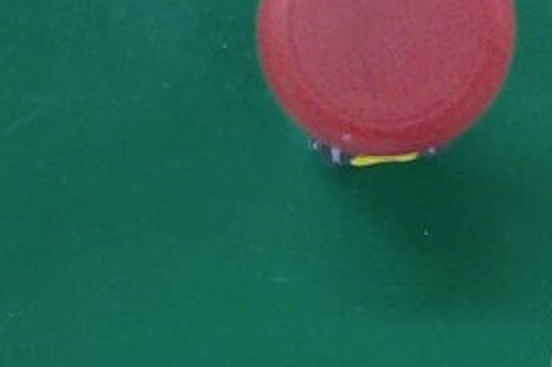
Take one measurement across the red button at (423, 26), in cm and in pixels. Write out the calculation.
Actual size ≈ 4.4 cm
Opposite edges: (259, 26), (513, 26)
Apparent size = 513 - 259 = 254 px
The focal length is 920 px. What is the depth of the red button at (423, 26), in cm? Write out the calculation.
Distance = focal length · actual size / apparent size = 920 · 4.4 / 254 = 15.9 cm
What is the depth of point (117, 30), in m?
0.205
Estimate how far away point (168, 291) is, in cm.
21.2
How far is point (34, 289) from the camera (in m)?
0.211
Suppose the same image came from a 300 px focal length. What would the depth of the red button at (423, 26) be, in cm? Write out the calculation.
Distance = focal length · actual size / apparent size = 300 · 4.4 / 254 = 5.2 cm
